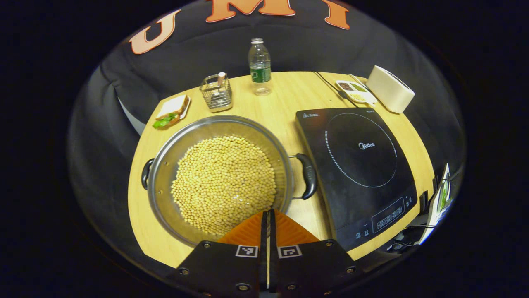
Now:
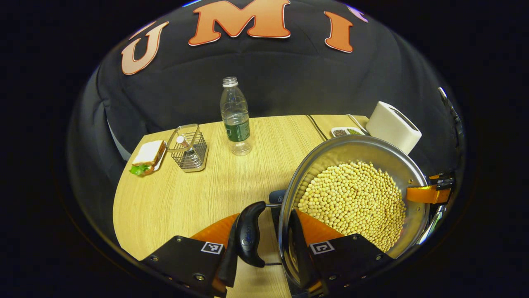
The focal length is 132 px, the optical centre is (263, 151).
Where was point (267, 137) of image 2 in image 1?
[283, 84]
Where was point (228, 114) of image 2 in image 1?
[255, 62]
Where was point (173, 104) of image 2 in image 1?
[190, 68]
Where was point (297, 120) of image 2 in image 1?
[306, 74]
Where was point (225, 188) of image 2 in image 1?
[255, 118]
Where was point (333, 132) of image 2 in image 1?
[338, 83]
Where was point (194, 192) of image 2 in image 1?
hidden
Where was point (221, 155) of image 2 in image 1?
[245, 97]
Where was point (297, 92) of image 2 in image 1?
[304, 54]
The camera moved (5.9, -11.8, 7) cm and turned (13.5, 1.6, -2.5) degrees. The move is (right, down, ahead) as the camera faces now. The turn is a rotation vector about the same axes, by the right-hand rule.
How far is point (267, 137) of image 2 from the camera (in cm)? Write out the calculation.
Match in image 1: (283, 84)
Lens distortion: too large to triangulate
Depth by eye ≈ 42.0 cm
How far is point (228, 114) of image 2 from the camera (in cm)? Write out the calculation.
Match in image 1: (255, 62)
Lens distortion: too large to triangulate
Depth by eye ≈ 27.5 cm
